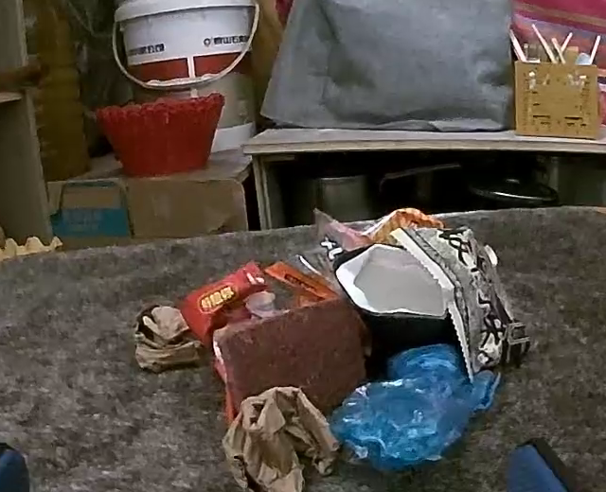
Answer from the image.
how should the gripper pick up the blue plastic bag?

pinch a bunched-up fold of it and lift slowly, since it's thin and floppy.

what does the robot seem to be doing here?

probably picking items from a cluttered pile

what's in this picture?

a pile of crumpled paper, wrappers, a plastic bag, a brown block and an open pouch sits on a grey fuzzy surface, with a bucket, a red basket and a shelf behind it.

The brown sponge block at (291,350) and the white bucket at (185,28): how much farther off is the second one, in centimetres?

78.4

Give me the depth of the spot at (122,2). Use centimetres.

110.9

